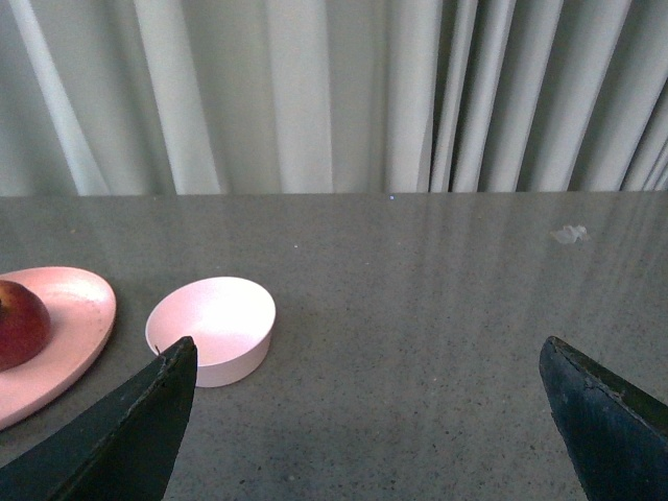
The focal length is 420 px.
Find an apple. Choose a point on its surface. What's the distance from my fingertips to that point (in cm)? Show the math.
Where the fingertips would meet: at (367, 348), depth ≈ 10.0 cm
Apple: at (24, 313), depth ≈ 38.1 cm
Ahead = object depth − fingertip depth = 38.1 − 10.0 = 28.1 cm
Right of the fingertips ≈ -29.5 cm
Down from the fingertips ≈ 3.1 cm
Straight-line distance = √(ahead² + right² + down²) = √(28.1² + (-29.5)² + 3.1²) = 40.9 cm
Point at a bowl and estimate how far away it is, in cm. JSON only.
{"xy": [225, 312], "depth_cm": 44.1}
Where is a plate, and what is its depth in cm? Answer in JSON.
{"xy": [79, 302], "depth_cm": 46.5}
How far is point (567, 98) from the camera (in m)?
0.61
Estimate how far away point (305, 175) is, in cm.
70.6
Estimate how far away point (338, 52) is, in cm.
58.9
